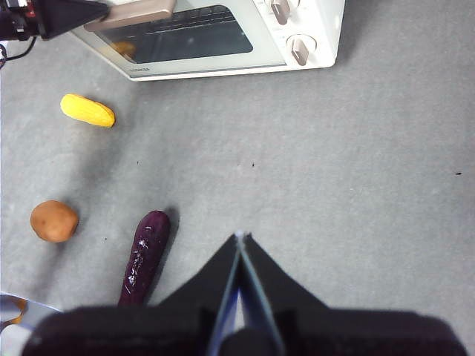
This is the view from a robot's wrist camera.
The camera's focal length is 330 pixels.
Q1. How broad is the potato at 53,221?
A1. about 7.5cm

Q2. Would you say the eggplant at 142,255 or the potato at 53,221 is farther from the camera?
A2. the potato

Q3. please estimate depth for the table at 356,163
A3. about 42.0cm

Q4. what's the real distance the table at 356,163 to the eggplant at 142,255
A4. about 31.1cm

